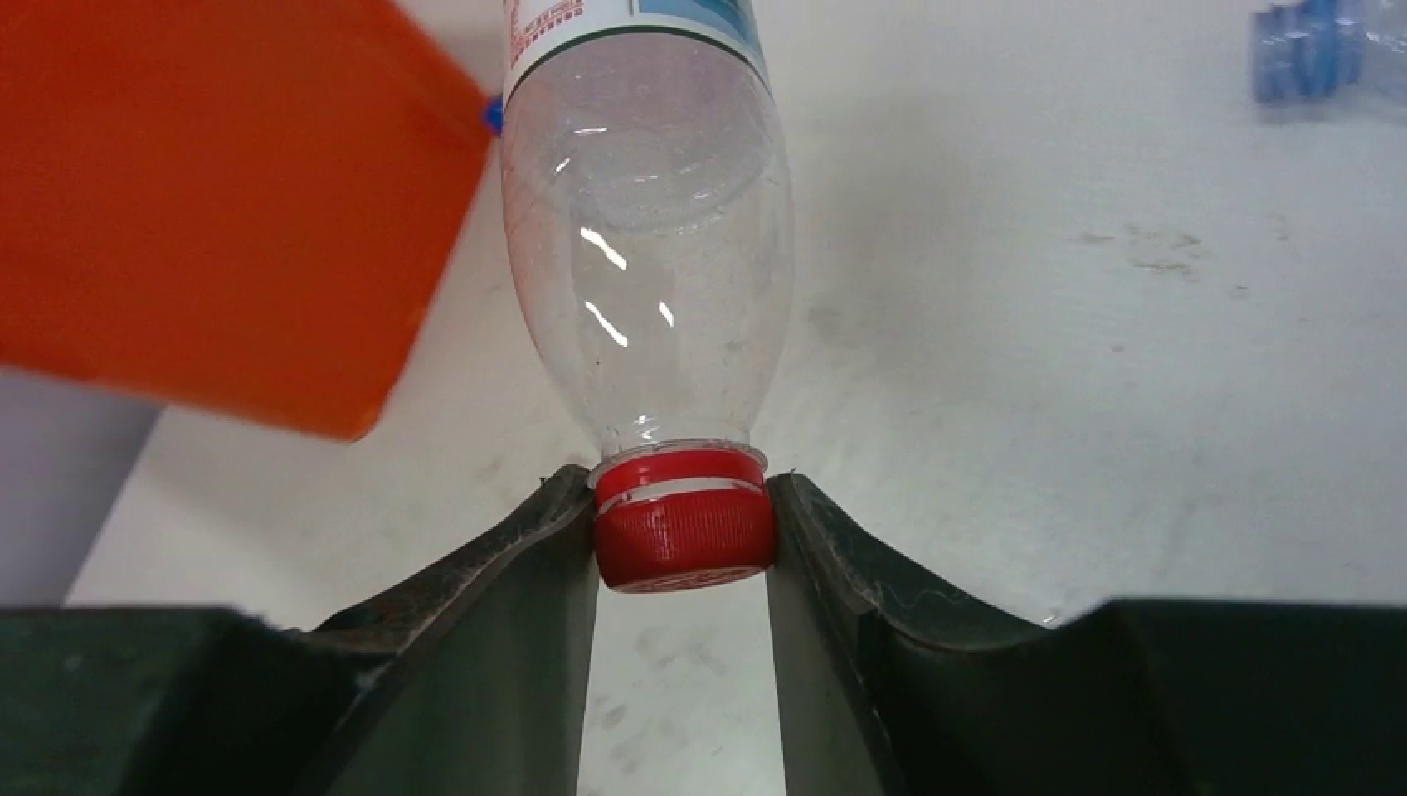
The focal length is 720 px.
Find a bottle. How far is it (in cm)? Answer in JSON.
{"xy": [647, 181], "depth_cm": 13.2}
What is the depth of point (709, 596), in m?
0.28
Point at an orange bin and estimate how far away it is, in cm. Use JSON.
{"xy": [246, 136], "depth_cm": 32.1}
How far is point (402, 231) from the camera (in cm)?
39.8
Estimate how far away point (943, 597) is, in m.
0.08
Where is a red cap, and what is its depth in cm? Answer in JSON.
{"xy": [686, 534], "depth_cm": 11.6}
